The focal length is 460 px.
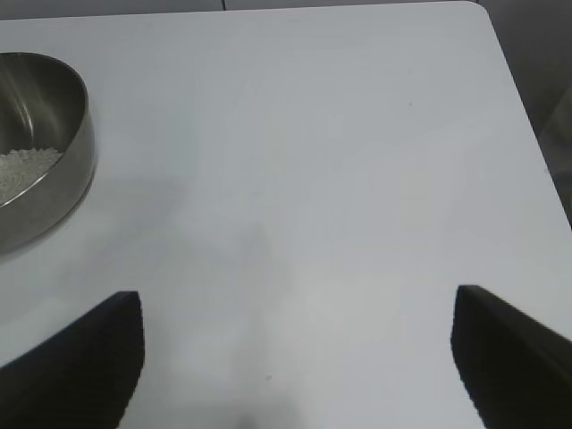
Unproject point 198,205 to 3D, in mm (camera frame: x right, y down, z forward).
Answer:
(-80, 1, 406)

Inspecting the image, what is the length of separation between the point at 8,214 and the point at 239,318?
0.592 ft

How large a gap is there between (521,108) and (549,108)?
0.354 m

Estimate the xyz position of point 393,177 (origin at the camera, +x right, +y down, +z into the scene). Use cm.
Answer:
(9.6, -2.5, 41.9)

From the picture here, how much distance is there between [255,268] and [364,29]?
1.180 feet

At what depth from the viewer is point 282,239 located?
0.380 m

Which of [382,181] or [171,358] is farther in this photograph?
[382,181]

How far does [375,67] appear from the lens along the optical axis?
52.2 cm

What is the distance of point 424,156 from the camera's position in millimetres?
434

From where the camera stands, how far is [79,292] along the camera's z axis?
0.356 meters

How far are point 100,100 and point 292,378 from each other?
1.193ft

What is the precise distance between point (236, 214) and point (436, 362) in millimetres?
195

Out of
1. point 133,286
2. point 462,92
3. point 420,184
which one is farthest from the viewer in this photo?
point 462,92

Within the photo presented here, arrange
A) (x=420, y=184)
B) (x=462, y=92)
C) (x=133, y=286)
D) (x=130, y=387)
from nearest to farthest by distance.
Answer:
(x=130, y=387) < (x=133, y=286) < (x=420, y=184) < (x=462, y=92)

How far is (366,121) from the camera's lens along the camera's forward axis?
46.6 centimetres

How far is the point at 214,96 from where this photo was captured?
0.501m

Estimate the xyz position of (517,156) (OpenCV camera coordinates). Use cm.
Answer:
(21.2, -4.4, 43.0)

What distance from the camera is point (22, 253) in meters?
0.379

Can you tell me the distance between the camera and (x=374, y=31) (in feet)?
1.863

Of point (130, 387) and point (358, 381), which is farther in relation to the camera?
point (358, 381)

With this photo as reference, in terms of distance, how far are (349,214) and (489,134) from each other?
171 millimetres

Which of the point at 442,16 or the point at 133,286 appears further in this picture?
the point at 442,16

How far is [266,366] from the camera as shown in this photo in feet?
1.035
